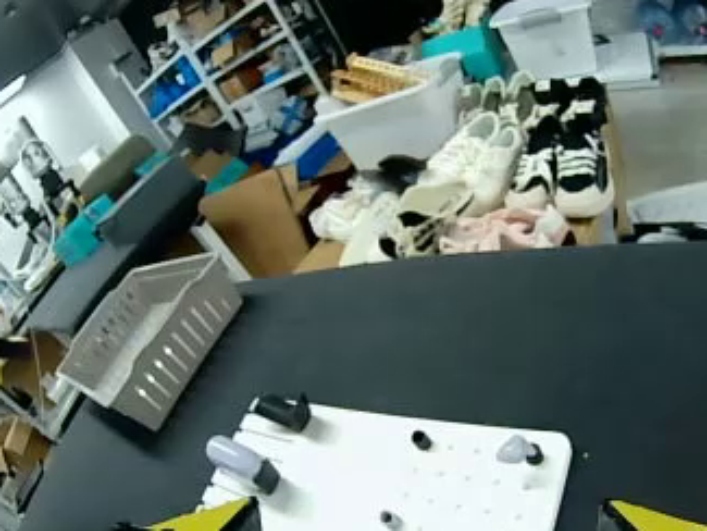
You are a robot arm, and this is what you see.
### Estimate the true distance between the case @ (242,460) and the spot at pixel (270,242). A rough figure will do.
Around 1.51 meters.

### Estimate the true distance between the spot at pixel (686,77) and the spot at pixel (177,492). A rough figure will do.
Around 3.06 meters.

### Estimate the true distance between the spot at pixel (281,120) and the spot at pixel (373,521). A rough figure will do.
Around 3.69 meters.

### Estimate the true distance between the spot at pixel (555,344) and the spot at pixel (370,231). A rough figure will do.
Around 0.73 meters.

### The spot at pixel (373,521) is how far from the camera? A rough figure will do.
It's 0.27 meters away.

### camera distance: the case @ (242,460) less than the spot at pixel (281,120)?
Yes.

